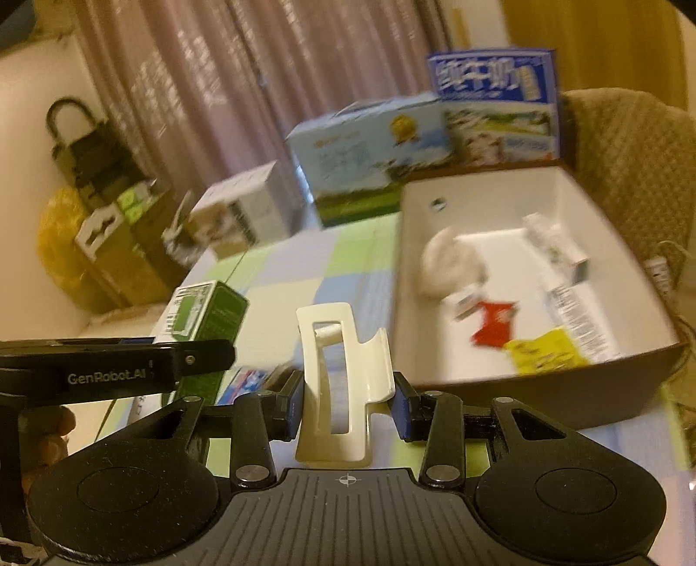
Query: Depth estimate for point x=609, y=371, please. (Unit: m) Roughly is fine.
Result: Looks like 0.17 meters.
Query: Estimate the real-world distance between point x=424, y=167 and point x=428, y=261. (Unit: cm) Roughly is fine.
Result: Around 24 centimeters, point to point.
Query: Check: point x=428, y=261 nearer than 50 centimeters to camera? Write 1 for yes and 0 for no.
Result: 1
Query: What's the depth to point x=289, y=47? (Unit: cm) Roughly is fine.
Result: 109 centimeters, roughly.
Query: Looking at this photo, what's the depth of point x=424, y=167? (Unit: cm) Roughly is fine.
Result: 53 centimeters from the camera.
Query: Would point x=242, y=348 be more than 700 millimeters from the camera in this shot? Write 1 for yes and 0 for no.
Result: 0
